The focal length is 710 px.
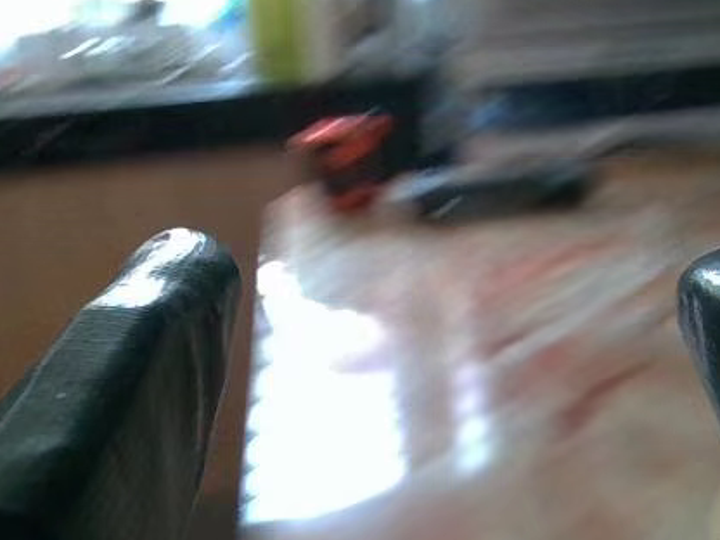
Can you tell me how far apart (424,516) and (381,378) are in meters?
0.115

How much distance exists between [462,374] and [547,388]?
48mm

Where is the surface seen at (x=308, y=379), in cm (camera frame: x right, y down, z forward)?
(-2.8, 6.2, 40.3)

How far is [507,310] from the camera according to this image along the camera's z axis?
1.523ft

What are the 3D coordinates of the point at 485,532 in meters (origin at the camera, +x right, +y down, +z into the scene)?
(0.050, 0.103, 0.278)

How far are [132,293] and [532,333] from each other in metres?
0.376

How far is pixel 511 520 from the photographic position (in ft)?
0.927

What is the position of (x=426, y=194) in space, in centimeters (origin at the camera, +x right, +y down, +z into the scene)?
(6.4, -7.2, 66.5)

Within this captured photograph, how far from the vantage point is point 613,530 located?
0.271 meters

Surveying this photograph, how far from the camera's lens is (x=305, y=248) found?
62.2cm

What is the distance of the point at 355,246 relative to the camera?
24.24 inches

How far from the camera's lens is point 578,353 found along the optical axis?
403 millimetres

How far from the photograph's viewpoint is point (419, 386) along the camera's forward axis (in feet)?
1.266

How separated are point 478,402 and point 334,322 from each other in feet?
0.443

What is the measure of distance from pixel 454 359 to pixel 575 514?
14.1 cm

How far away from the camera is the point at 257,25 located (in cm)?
117.4

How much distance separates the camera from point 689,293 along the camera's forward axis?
101mm
